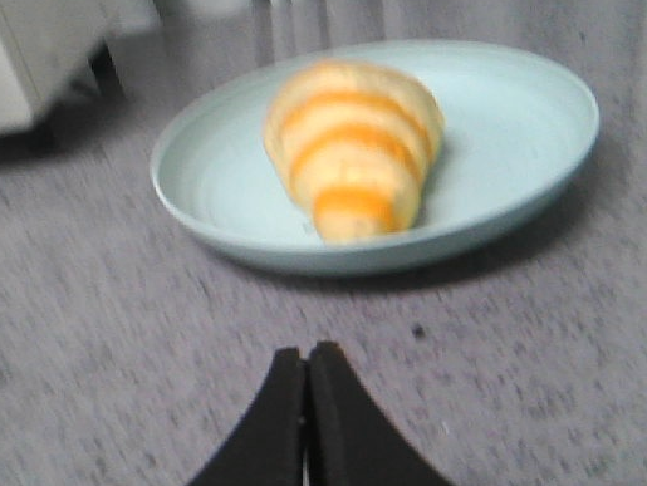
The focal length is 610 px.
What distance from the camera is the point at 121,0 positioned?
0.62 m

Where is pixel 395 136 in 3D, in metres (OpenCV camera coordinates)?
(0.029, -0.044, 0.251)

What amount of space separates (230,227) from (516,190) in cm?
12.5

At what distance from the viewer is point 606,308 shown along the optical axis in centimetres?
20.3

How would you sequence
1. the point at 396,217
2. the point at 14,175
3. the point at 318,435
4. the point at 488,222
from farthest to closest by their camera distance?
the point at 14,175
the point at 396,217
the point at 488,222
the point at 318,435

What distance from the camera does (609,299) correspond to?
0.21 metres

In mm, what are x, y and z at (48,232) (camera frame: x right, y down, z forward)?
(-137, -5, 306)

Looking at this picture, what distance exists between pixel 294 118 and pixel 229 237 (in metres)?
0.07

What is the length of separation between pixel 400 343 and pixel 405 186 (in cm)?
6.4

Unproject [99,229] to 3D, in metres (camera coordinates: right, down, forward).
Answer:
(-0.110, -0.007, 0.302)

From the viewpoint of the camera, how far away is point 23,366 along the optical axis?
22.7 cm

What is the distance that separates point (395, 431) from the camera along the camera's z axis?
0.08m

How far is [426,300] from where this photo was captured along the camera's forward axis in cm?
22.1

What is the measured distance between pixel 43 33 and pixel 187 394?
0.28 meters

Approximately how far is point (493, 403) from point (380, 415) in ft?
0.34

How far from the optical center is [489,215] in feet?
0.68

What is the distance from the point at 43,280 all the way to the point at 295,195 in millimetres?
118

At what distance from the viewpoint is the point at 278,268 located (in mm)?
228

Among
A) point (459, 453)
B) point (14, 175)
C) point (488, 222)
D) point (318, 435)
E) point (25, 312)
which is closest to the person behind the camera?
point (318, 435)

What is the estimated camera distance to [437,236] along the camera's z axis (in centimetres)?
20.5

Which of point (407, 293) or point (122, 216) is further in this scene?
point (122, 216)

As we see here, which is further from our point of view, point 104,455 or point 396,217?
point 396,217

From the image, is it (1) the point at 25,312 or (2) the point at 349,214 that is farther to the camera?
(1) the point at 25,312
